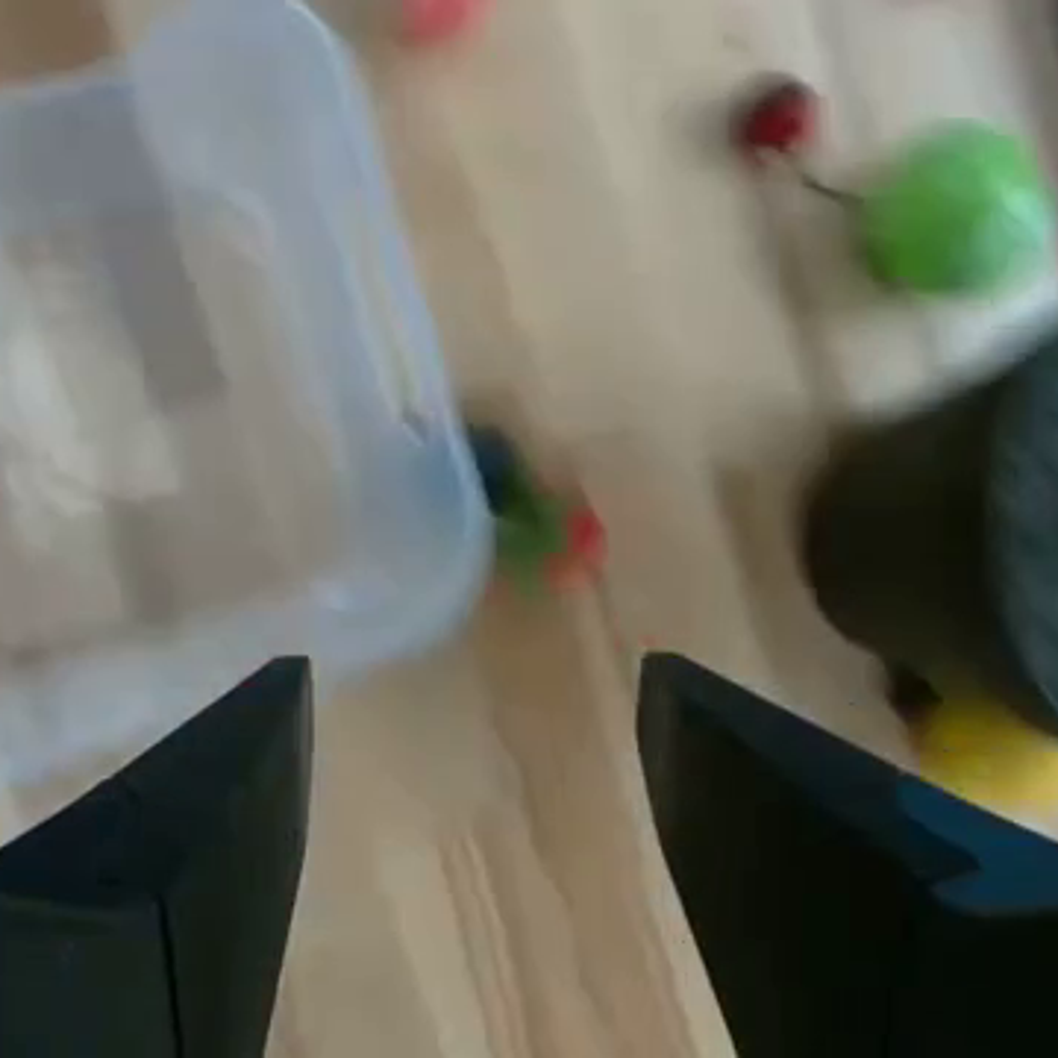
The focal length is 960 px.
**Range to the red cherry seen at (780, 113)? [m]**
About 0.30 meters.

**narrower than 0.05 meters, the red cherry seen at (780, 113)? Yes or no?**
Yes.

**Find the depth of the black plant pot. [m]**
About 0.25 meters.

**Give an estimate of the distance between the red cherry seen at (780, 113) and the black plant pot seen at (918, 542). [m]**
About 0.15 meters.

